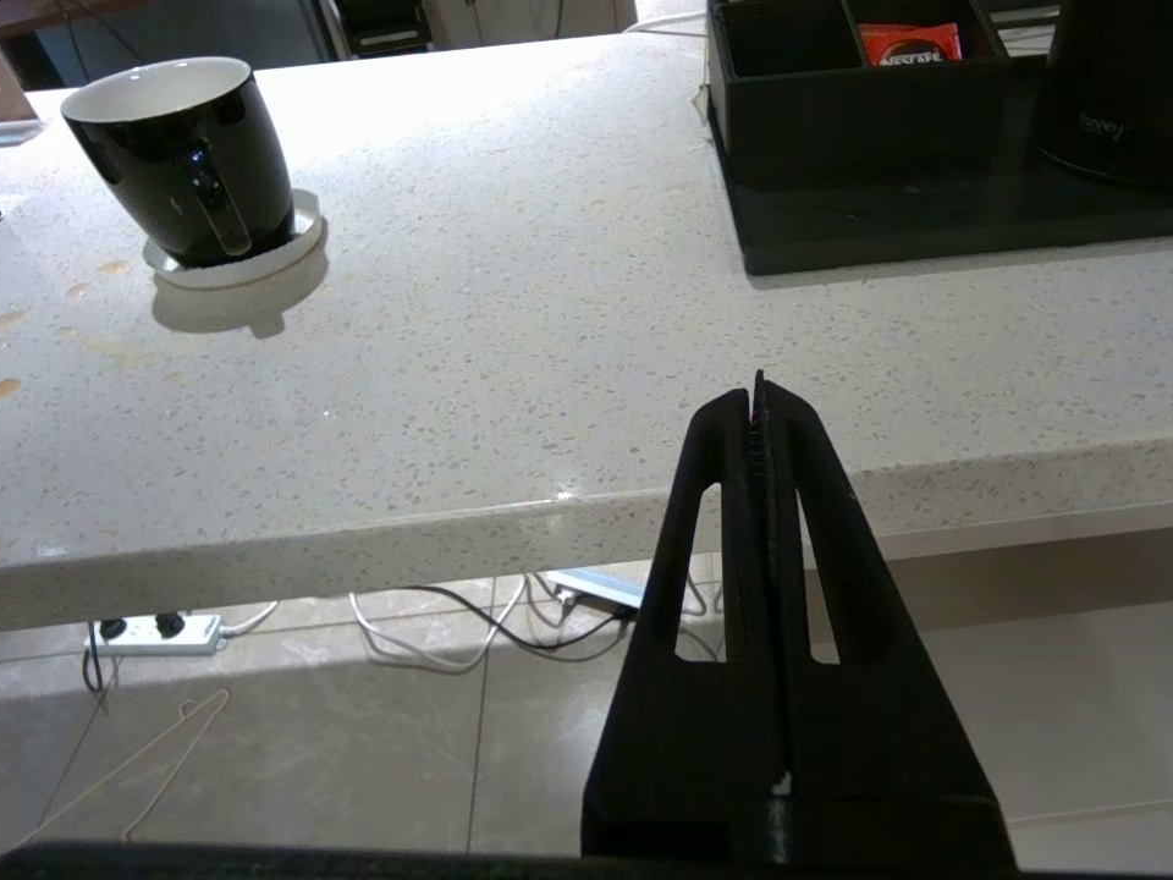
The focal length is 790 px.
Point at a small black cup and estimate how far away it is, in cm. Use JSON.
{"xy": [188, 153], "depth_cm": 37.4}
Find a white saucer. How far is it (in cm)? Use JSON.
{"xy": [264, 267], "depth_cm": 40.7}
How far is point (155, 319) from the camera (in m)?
0.389
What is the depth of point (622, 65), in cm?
59.0
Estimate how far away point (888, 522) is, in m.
0.305
